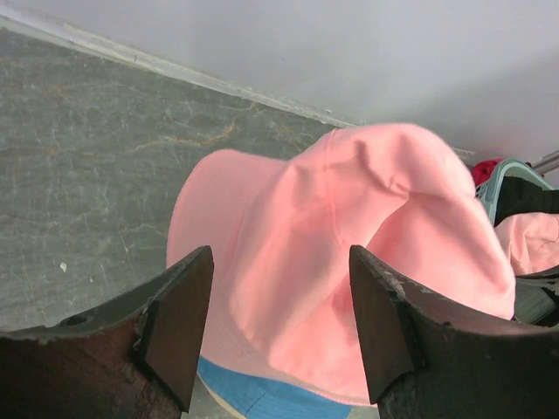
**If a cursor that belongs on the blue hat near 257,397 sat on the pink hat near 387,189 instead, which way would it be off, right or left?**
Right

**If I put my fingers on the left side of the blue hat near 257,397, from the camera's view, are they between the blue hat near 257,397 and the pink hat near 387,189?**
No

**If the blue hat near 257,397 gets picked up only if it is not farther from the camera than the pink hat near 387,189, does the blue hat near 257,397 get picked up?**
No

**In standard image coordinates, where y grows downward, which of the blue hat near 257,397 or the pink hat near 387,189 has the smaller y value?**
The pink hat

